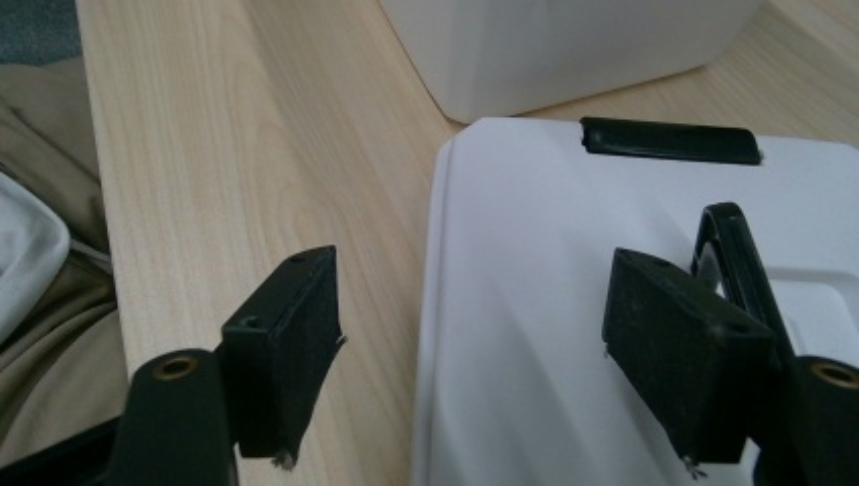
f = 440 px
**Is the strip of image to the left of the black latch wider than the strip to its right? Return JSON.**
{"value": "yes"}

**If the left half of the photo were blacked out, could you still see the black latch? Return JSON.**
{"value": "yes"}

**Printing this photo line by line beginning at the top, would the flat white lid start printing later than the black latch? Return JSON.**
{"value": "yes"}

